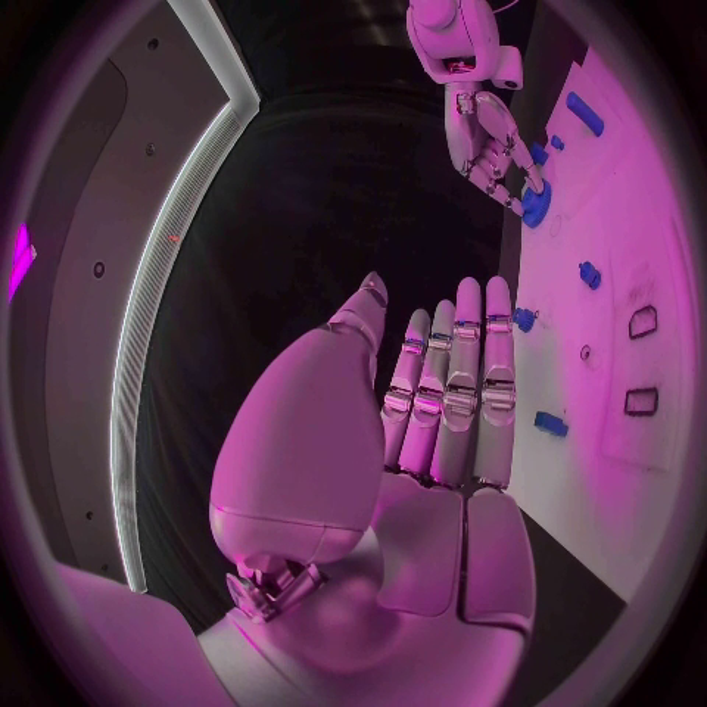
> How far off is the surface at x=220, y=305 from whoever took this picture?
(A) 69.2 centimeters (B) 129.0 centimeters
(A)
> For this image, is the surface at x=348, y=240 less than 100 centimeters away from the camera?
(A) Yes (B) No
(A)
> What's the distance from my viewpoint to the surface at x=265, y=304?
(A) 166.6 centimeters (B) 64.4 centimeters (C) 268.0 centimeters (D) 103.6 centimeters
(B)
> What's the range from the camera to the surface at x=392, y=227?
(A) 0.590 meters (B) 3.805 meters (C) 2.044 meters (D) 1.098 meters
(A)
